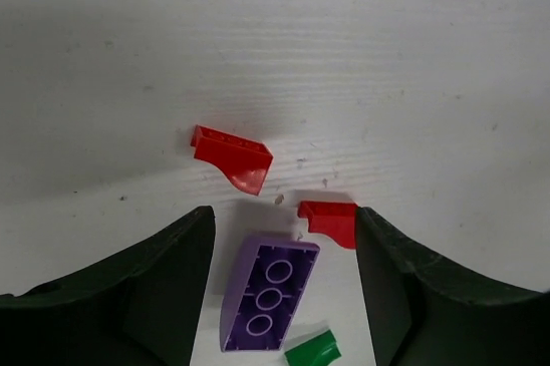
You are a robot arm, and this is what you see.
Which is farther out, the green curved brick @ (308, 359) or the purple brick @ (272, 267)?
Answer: the green curved brick
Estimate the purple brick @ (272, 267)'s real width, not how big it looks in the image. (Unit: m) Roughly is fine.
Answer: about 0.04 metres
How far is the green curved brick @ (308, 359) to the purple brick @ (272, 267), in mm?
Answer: about 84 millimetres
